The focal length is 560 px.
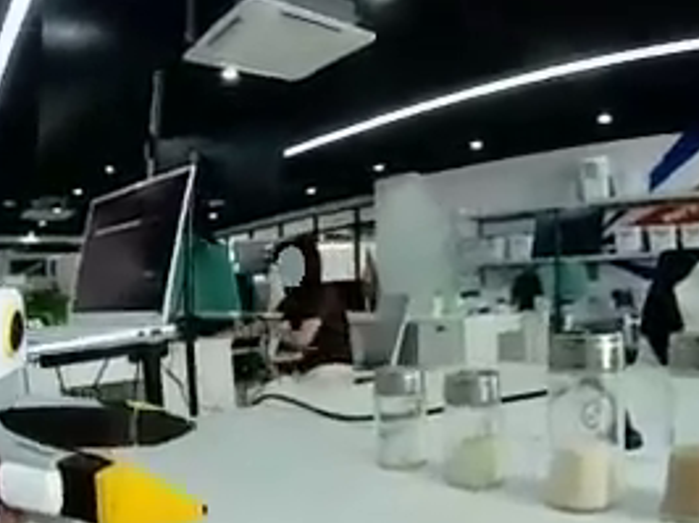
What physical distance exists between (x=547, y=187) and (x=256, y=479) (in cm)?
554.6

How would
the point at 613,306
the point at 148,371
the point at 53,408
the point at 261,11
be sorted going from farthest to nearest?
the point at 613,306 → the point at 261,11 → the point at 148,371 → the point at 53,408

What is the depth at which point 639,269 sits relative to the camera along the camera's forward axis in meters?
4.68

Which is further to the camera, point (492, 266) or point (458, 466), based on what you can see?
point (492, 266)

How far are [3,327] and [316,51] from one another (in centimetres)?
348.7

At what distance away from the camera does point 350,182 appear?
20.383 feet

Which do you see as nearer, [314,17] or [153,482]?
[153,482]

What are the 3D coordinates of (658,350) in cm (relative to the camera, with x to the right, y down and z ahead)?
(66.8, 18.6, 106.4)

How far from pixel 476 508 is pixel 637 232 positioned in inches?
201.36

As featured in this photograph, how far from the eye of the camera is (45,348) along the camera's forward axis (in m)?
0.62

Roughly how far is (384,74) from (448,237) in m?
2.06

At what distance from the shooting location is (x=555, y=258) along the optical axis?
3.75m

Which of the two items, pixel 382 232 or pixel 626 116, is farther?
pixel 382 232

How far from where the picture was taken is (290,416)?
713mm

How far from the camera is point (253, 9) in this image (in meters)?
2.88

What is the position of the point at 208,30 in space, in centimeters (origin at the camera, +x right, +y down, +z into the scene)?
(-89.7, -140.7, 311.8)

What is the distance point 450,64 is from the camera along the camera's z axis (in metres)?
4.45

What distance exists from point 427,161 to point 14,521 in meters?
6.32

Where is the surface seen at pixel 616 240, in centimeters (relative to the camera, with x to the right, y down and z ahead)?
(253.0, -24.6, 488.7)

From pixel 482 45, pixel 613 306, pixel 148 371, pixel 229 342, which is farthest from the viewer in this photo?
pixel 613 306

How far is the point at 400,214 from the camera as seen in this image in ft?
20.25

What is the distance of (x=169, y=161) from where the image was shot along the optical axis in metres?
2.09

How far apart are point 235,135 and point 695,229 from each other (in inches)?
162.60
